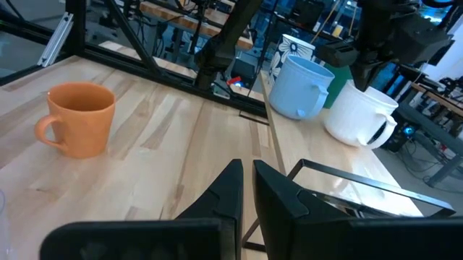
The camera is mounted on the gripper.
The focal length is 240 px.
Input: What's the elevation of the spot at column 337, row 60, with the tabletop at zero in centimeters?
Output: 26.6
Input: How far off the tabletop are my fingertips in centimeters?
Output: 24.0
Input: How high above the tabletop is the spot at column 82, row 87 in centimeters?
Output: 9.2
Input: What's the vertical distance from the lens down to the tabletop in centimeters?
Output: 30.7
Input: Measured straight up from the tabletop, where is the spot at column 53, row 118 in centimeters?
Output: 8.3
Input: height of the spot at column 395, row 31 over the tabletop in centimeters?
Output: 32.5
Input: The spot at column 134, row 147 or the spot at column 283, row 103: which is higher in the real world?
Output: spot at column 283, row 103
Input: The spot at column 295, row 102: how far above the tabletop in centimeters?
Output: 18.2
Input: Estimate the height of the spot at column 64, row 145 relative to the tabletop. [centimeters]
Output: 3.0
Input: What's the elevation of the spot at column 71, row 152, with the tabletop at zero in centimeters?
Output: 1.5
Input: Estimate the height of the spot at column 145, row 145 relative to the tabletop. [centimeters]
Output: 0.0
